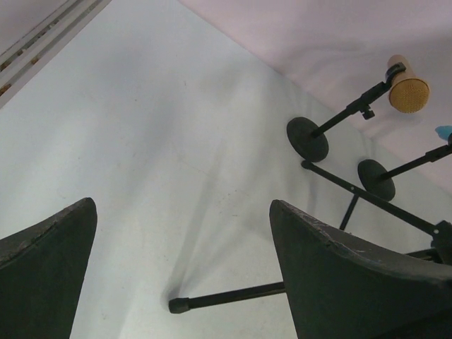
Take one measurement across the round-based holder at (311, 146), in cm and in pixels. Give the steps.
Real span ~ 11.1 cm
Edges: (293, 118), (321, 160)
Apparent span = sqrt((321 - 293)**2 + (160 - 118)**2) = 50 px
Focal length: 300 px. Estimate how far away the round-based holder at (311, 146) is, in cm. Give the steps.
Distance from the camera = focal length * real span / apparent span = 300 * 11.1 / 50 = 66.6 cm
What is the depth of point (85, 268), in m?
0.134
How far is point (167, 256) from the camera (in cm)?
41.9
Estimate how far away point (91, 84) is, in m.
0.488
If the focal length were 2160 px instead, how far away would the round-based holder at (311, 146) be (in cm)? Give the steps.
Distance from the camera = focal length * real span / apparent span = 2160 * 11.1 / 50 = 479.5 cm
